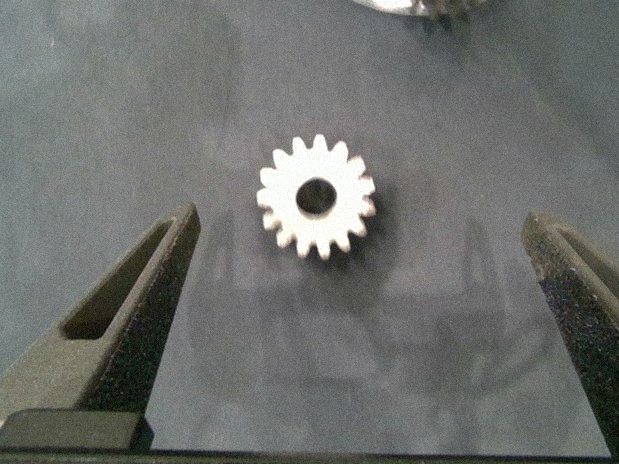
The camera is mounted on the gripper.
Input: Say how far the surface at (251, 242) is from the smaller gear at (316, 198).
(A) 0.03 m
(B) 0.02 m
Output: (A) 0.03 m
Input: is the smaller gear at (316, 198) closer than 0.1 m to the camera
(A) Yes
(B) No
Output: (B) No
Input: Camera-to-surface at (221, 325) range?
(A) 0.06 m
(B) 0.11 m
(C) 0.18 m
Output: (C) 0.18 m
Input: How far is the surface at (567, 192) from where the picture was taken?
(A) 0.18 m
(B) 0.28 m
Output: (A) 0.18 m
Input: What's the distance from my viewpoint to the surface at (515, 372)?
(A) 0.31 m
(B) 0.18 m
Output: (B) 0.18 m
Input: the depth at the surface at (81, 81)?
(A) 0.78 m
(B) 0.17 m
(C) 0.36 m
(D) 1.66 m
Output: (B) 0.17 m
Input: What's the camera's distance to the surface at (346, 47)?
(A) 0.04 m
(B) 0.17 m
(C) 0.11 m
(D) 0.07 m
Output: (B) 0.17 m
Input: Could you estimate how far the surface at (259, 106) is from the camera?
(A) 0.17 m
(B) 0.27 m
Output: (A) 0.17 m
